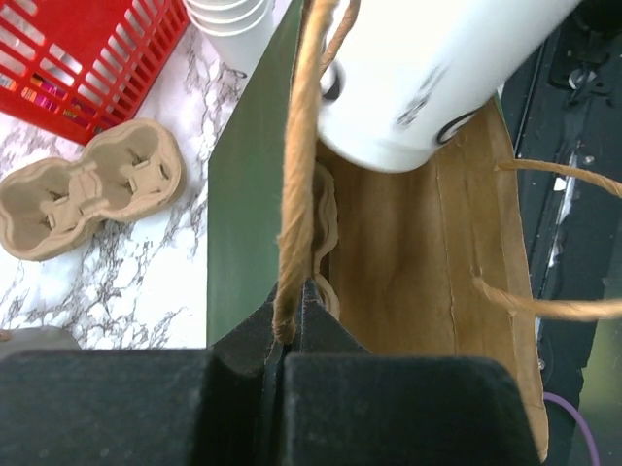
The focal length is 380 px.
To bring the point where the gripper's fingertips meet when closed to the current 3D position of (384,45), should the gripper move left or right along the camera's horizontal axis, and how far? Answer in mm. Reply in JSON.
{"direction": "right", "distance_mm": 27}

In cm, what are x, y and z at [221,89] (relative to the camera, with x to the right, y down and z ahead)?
(-11.9, -19.0, 48.6)

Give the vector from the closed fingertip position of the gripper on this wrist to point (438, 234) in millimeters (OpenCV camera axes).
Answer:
(81, -21, 76)

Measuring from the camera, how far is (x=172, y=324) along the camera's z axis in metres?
0.446

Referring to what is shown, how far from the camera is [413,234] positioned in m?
0.245

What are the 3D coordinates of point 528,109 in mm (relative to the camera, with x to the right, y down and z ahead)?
(259, -155, 454)

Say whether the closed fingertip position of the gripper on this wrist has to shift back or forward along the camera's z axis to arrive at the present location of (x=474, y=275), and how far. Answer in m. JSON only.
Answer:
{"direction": "forward", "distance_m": 0.053}

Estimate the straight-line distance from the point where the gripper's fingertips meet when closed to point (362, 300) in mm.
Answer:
156

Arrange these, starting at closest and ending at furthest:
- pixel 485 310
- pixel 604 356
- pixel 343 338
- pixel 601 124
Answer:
pixel 343 338 < pixel 485 310 < pixel 604 356 < pixel 601 124

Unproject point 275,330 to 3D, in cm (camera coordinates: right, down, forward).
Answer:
(-0.9, 2.2, 9.0)

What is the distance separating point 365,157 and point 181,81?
0.430 metres

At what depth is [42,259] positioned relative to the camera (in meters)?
0.417

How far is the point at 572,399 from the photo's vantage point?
15.74 inches

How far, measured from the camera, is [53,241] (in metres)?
0.408

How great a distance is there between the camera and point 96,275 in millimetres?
461

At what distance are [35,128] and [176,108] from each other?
0.634ft

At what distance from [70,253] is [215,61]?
1.001 feet

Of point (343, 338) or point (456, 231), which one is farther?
point (456, 231)

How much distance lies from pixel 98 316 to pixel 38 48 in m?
0.289

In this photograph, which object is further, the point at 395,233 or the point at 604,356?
the point at 604,356

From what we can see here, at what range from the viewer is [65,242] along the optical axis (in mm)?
406

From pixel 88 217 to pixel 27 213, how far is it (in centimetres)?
9.4

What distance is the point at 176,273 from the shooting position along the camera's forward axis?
454 mm

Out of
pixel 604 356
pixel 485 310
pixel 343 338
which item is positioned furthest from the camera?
pixel 604 356

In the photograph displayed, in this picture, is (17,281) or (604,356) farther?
(17,281)

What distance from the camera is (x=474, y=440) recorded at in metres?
0.029

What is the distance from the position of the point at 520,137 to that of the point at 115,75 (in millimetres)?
470
